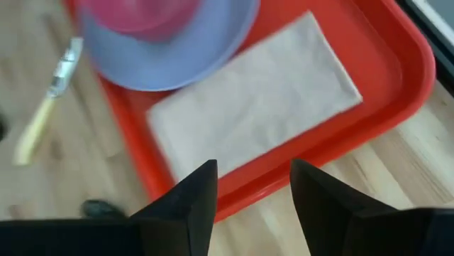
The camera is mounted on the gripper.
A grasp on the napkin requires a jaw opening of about 11.7 centimeters.
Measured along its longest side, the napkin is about 23.5 centimeters.
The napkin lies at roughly 28.1 centimeters from the camera.
